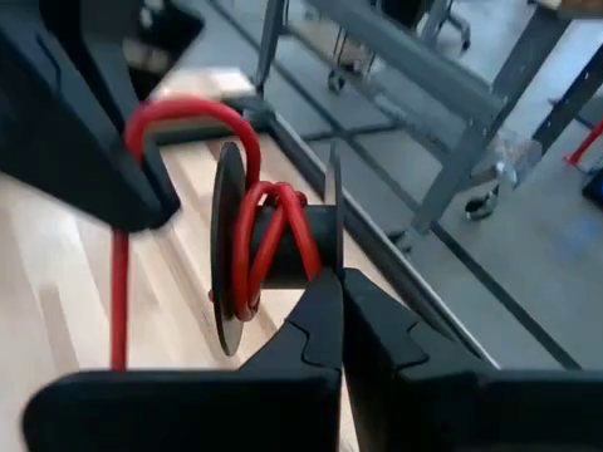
distance camera the point at (151, 195)
Answer: about 0.102 m
distance camera the small dark spool at pixel (233, 245)
Answer: about 0.124 m
distance camera the point at (87, 414)
Answer: about 0.034 m
distance camera the point at (386, 147)
Answer: about 2.156 m
distance camera the point at (475, 145)
Answer: about 1.191 m
distance camera the point at (45, 217)
Answer: about 0.401 m
